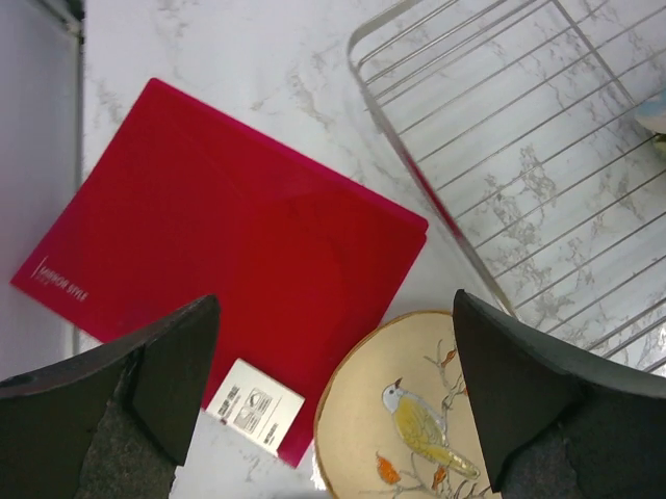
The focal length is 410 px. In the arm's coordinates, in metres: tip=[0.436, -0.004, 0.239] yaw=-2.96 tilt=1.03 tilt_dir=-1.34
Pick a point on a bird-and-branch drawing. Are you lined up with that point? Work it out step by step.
Bird-and-branch drawing: at (421, 426)
Where the gripper would land if it went straight down: (358, 309)
Offset right in the image ≈ 0.053 m
Offset up in the image ≈ -0.100 m
Image right, in the arm's axes = (cos(yaw), sin(yaw)) = (cos(-2.96), sin(-2.96)) = (-0.984, -0.181)
Image up, in the arm's axes = (-sin(yaw), cos(yaw)) = (0.181, -0.984)
Move = offset right · image right + offset up · image up = 0.053 · (-0.984, -0.181) + (-0.100) · (0.181, -0.984) = (-0.070, 0.089) m
Goal = tip + move = (0.436, -0.004) + (-0.070, 0.089) = (0.366, 0.085) m
Length of the move = √((-0.070)² + 0.089²) = 0.113 m
Lined up (within 0.02 m)? 0.113 ≥ 0.02, so no
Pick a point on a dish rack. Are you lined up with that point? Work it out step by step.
Dish rack: at (503, 101)
Where the gripper would land if it went straight down: (358, 309)
Offset right in the image ≈ 0.138 m
Offset up in the image ≈ 0.194 m
Image right, in the arm's axes = (cos(yaw), sin(yaw)) = (cos(-2.96), sin(-2.96)) = (-0.984, -0.181)
Image up, in the arm's axes = (-sin(yaw), cos(yaw)) = (0.181, -0.984)
Move = offset right · image right + offset up · image up = 0.138 · (-0.984, -0.181) + 0.194 · (0.181, -0.984) = (-0.101, -0.216) m
Goal = tip + move = (0.436, -0.004) + (-0.101, -0.216) = (0.335, -0.220) m
Length of the move = √((-0.101)² + (-0.216)²) = 0.238 m
Lined up (within 0.02 m)? 0.238 ≥ 0.02, so no
